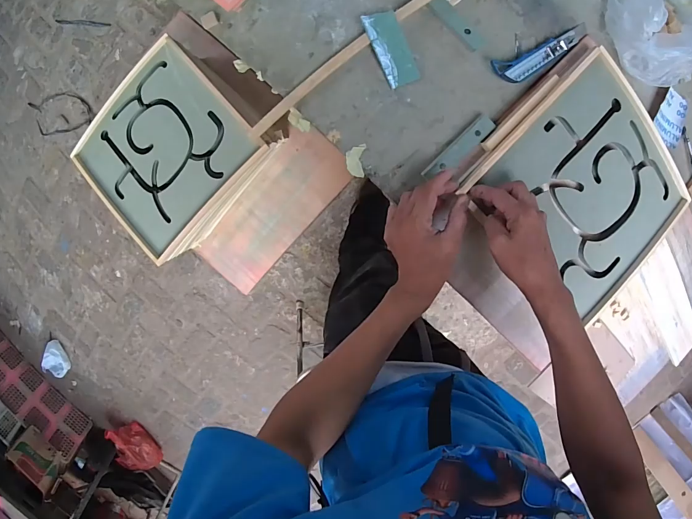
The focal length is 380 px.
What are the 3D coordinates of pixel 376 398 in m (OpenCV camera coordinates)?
(0.032, 0.157, 0.408)

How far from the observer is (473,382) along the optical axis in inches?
18.32

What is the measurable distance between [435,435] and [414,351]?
0.183m

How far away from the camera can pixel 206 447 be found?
27.6 cm

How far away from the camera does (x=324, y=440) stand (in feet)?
1.208

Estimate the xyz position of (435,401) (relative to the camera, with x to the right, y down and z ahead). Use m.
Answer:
(0.093, 0.152, 0.375)

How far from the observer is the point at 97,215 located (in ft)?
3.836

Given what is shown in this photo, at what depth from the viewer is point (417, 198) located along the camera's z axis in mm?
401

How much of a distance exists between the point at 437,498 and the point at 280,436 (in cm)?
16.8

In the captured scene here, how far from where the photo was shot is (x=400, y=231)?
0.411 meters

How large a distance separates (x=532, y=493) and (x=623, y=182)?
432 millimetres

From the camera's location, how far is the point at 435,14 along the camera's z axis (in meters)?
0.373

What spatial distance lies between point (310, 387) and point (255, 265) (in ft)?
1.750

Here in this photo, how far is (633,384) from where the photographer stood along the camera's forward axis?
0.536 m

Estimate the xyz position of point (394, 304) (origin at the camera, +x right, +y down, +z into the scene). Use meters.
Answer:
(0.052, 0.049, 0.405)

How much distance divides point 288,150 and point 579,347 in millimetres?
676

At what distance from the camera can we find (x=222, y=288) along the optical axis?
1.288m

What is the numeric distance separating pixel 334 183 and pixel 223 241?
282 mm

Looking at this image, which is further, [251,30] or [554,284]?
[251,30]
